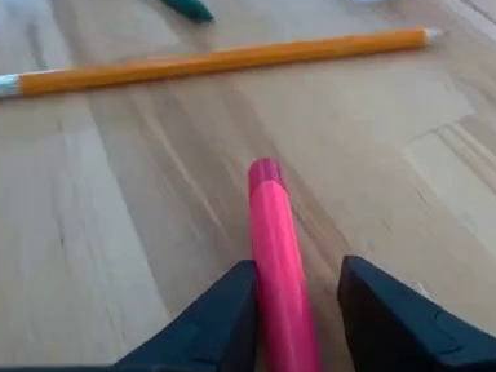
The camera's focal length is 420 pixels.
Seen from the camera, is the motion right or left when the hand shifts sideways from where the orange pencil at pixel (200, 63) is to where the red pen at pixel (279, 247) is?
Right

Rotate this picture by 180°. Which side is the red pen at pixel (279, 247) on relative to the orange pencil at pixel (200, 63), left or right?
Left

